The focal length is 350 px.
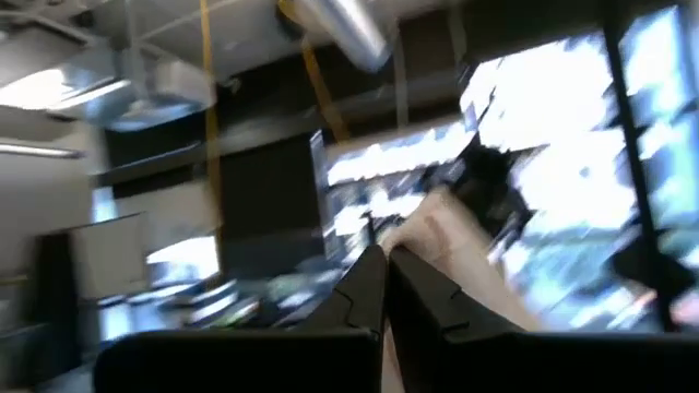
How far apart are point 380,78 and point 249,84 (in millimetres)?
1301

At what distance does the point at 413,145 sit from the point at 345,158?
0.606 meters

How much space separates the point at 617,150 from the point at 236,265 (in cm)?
331.4

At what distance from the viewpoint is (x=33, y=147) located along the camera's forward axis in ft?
11.657

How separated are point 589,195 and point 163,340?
10.210 feet

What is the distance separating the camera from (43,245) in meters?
3.555

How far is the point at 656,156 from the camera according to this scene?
2.459 meters

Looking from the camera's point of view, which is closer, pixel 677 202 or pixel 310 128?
pixel 677 202

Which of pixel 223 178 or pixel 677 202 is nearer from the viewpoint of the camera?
pixel 677 202

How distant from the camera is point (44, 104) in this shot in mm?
3275

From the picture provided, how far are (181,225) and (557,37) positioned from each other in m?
3.739

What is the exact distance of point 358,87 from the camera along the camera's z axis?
308.6 cm

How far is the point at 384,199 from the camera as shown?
3.047 m

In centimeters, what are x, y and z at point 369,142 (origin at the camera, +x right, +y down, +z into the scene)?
(15.0, -50.0, 307.4)

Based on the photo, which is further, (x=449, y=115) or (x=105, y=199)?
(x=105, y=199)

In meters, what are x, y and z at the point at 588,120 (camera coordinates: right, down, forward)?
(1.741, -0.587, 2.586)

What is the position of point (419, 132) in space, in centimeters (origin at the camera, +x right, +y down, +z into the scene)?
(56.2, -56.1, 294.3)

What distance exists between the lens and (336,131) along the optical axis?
10.377 feet

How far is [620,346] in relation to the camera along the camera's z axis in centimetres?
3.4

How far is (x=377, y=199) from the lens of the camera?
3.067 m

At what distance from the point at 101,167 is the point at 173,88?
168.9 cm
